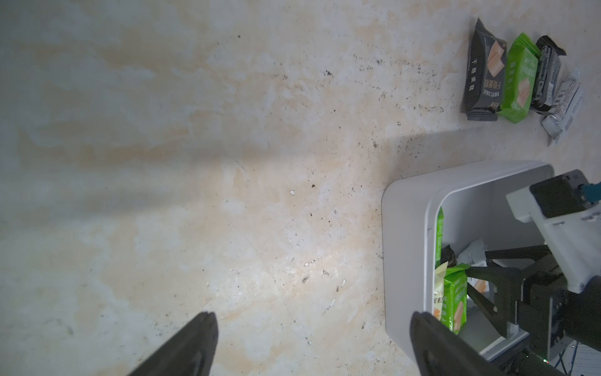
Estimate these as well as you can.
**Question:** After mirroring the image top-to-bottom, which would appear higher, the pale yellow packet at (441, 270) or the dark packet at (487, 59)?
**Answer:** The pale yellow packet.

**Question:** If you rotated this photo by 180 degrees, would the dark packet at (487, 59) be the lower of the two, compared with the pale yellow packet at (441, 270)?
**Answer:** Yes.

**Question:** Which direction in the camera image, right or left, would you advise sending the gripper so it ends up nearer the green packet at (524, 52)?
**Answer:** Right.

